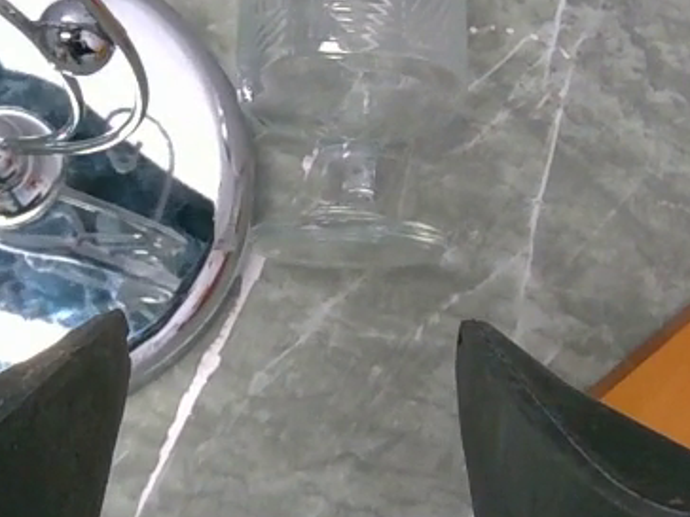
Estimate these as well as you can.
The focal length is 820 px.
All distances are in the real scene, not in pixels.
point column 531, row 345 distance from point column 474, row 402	146 mm.
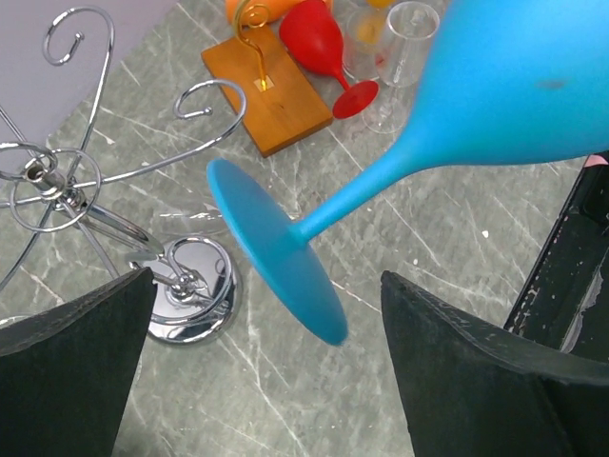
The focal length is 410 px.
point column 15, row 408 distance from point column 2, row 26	602 mm.
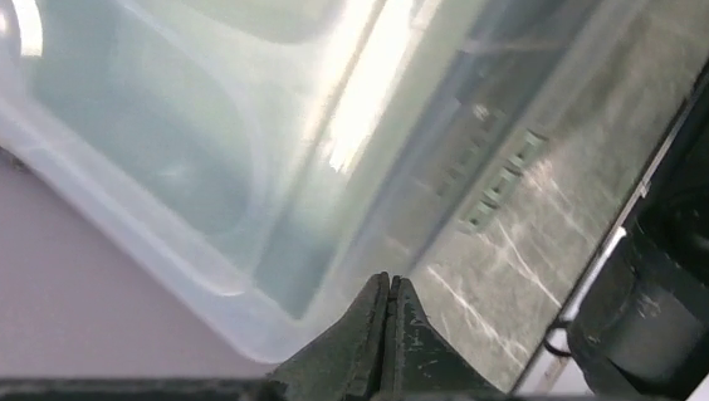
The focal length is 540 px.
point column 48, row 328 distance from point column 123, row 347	66 mm.
